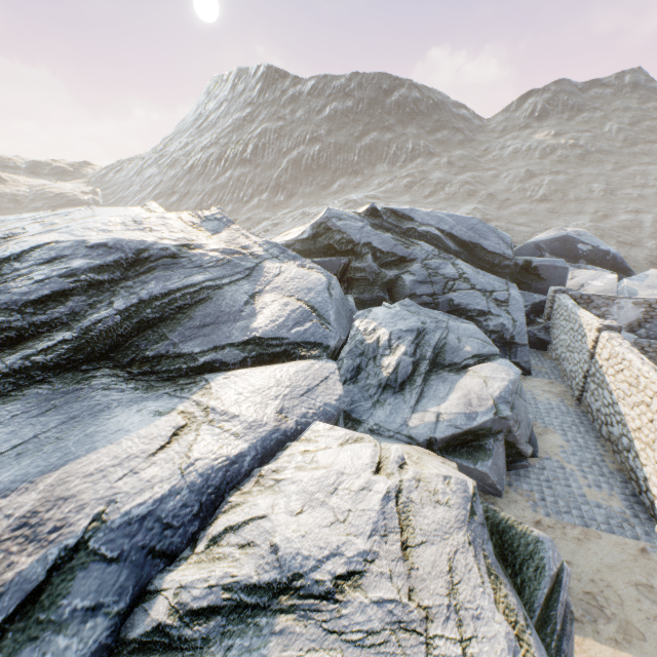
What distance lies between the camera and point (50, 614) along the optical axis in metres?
3.84

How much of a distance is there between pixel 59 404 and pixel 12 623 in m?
4.08

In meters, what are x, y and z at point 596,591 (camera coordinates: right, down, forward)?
(5.24, 5.14, 6.41)

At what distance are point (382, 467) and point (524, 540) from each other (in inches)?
86.5

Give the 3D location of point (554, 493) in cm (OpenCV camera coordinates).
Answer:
(596, 434, 865)

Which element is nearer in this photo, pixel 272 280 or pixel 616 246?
pixel 272 280

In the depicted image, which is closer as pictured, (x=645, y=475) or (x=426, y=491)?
(x=426, y=491)

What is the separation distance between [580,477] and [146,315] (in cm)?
1285

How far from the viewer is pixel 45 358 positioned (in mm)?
7438

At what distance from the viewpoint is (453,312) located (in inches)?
596

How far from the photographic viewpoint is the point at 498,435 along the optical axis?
8836 millimetres

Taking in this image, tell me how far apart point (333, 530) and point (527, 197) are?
68.9 m

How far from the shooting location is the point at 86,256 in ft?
31.2

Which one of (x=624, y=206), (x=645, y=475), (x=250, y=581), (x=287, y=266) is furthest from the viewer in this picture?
(x=624, y=206)

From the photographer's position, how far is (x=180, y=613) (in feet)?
12.7

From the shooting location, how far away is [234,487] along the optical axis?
5.40 meters

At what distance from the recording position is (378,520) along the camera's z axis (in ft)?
14.0

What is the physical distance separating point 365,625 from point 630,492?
30.5 ft

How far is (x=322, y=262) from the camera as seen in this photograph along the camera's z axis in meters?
16.9

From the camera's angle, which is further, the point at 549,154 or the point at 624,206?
the point at 549,154

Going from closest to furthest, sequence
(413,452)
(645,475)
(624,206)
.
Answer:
1. (413,452)
2. (645,475)
3. (624,206)

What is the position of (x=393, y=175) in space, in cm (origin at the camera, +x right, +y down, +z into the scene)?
(1468, -3457, 7400)

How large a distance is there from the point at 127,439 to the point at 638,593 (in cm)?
1013
